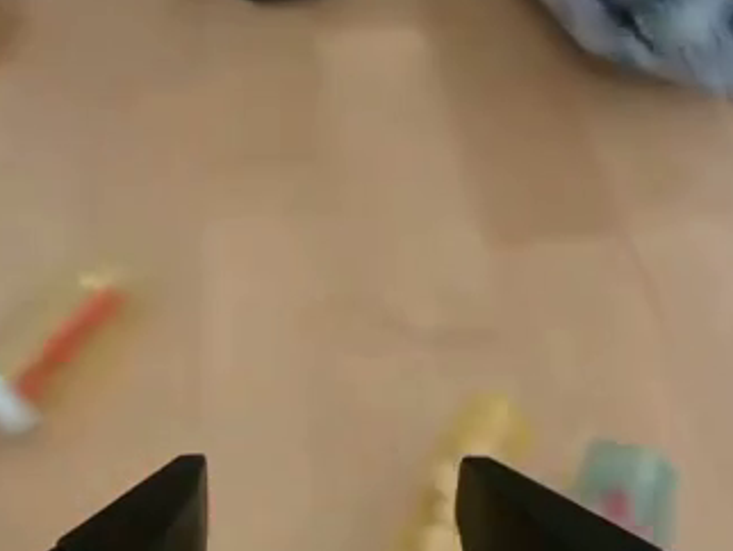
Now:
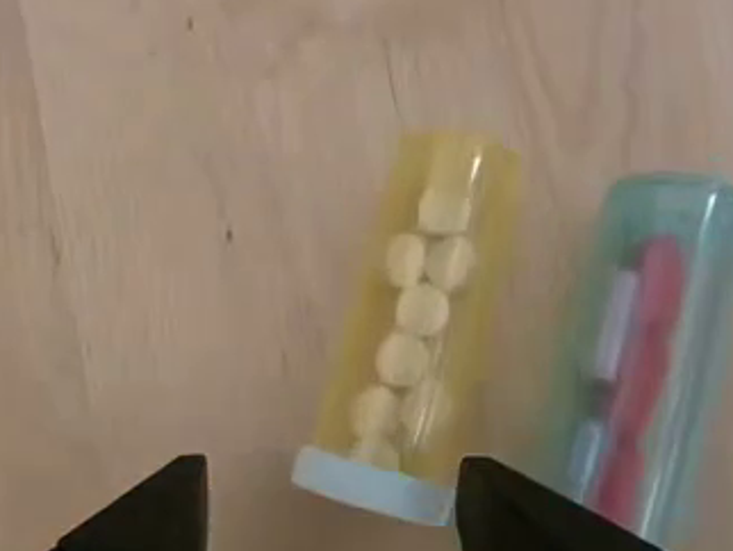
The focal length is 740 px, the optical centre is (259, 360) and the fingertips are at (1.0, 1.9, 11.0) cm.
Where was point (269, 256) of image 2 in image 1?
[353, 466]
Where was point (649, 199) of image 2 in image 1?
[610, 456]
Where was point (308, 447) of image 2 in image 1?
out of view
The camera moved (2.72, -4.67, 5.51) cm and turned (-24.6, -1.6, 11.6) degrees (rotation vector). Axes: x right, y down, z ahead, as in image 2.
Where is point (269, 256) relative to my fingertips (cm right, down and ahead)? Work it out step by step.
Same point in image 1: (353, 466)
Lens distortion: small
Without the rotation = (353, 466) rotated by (24.6, 1.6, -11.6) degrees = (365, 119)
Shift in y = 119 - 256 = -137 px
Pixels from centre = 119 - 360 = -241 px
Depth = (focal length * move down - pixels from centre * move ahead) / shift = (740 * (-4.67) - (-241) * 5.51) / (-137) = (-3455.8 - (-1327.91)) / (-137) = -2127.89 / (-137) = 15.5 cm
Right of the camera = (x - centre x) * depth / focal length = (269 - 259) * 15.5 / 740 = 0.2 cm
Down from the camera = (y - centre y) * depth / focal length = (256 - 360) * 15.5 / 740 = -2.2 cm
From the fingertips = (right, down, depth) - fingertips = (0.2, -2.2, 15.5) - (1.0, 1.9, 11.0) = (-0.8, -4.1, 4.5) cm
Would closing now pinch that exact spot? no
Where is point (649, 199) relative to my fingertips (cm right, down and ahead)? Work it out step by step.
Same point in image 1: (610, 456)
Lens distortion: small
Without the rotation = (610, 456) rotated by (24.6, 1.6, -11.6) degrees = (637, 49)
Shift in y = 49 - 199 = -150 px
Pixels from centre = 49 - 360 = -311 px
Depth = (focal length * move down - pixels from centre * move ahead) / shift = (740 * (-4.67) - (-311) * 5.51) / (-150) = (-3455.8 - (-1713.61)) / (-150) = -1742.19 / (-150) = 11.6 cm
Right of the camera = (x - centre x) * depth / focal length = (649 - 259) * 11.6 / 740 = 6.1 cm
Down from the camera = (y - centre y) * depth / focal length = (199 - 360) * 11.6 / 740 = -2.5 cm
From the fingertips = (right, down, depth) - fingertips = (6.1, -2.5, 11.6) - (1.0, 1.9, 11.0) = (5.1, -4.4, 0.6) cm
Would closing now pinch that exact spot? no
